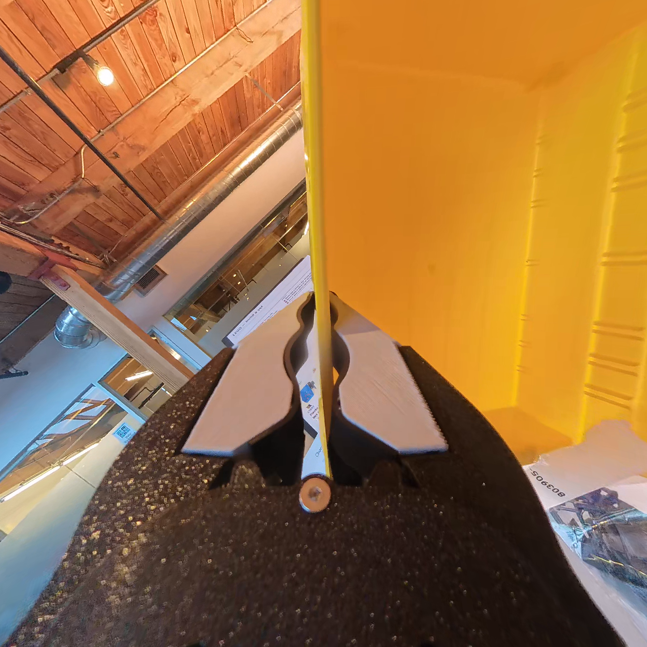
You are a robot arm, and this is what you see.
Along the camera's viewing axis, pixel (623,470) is 0.17 m out.
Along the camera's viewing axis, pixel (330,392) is 0.11 m out.
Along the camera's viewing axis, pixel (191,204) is 2.86 m out.
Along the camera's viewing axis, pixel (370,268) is 0.20 m out.
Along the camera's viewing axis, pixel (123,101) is 2.36 m out.
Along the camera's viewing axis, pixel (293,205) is 4.83 m out.
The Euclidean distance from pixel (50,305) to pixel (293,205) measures 3.72 m.
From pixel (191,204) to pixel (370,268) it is 3.25 m.
